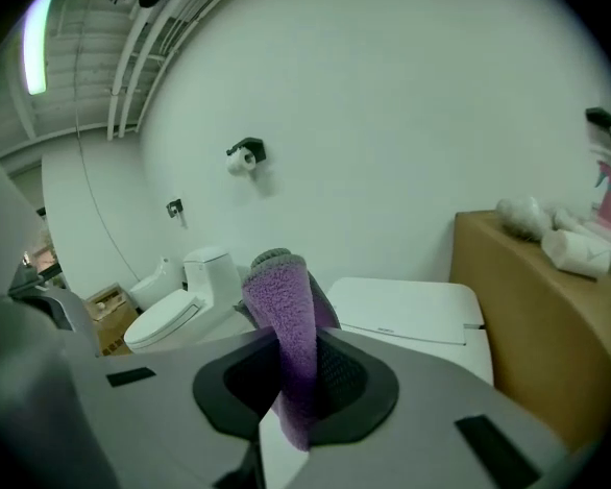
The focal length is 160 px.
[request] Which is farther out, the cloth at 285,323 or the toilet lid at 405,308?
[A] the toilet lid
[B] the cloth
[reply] A
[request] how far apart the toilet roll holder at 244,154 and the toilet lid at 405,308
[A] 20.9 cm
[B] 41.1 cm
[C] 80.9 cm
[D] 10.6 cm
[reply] C
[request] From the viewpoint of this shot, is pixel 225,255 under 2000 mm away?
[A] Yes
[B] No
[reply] A
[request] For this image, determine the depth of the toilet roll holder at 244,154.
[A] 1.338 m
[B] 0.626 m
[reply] B
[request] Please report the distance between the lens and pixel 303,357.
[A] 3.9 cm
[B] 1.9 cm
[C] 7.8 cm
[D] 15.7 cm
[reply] C
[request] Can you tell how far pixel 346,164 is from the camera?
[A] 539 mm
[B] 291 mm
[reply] A
